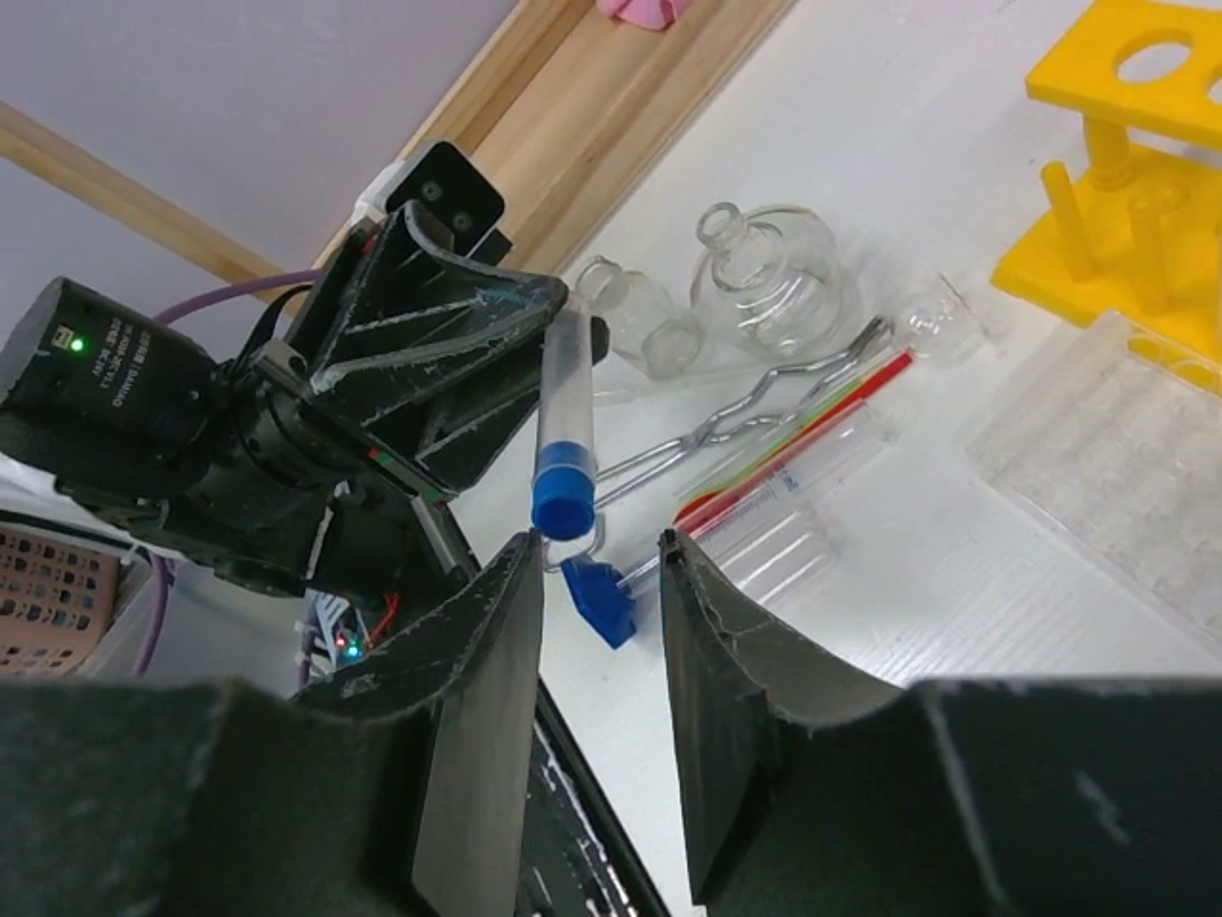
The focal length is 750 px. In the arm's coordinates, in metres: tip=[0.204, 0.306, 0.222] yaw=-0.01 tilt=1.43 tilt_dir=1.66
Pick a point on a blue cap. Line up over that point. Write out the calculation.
Blue cap: pixel (592, 581)
Spot straight below the gripper: (601, 545)
Offset right in the image ≈ -0.127 m
Offset up in the image ≈ 0.068 m (measured in the arm's xy plane; from this camera angle, the point appears below the landing spot)
Image right, in the arm's axes = (cos(yaw), sin(yaw)) = (cos(-0.01), sin(-0.01)) = (1.000, -0.010)
Image up, in the arm's axes = (-sin(yaw), cos(yaw)) = (0.010, 1.000)
Move = offset right · image right + offset up · image up = -0.127 · (1.000, -0.010) + 0.068 · (0.010, 1.000) = (-0.126, 0.069) m
Goal = tip + move = (0.204, 0.306) + (-0.126, 0.069) = (0.078, 0.375) m
Distance to move = √((-0.126)² + 0.069²) = 0.144 m
Lined up before the move (within 0.02 m)? 0.144 ≥ 0.02, so no
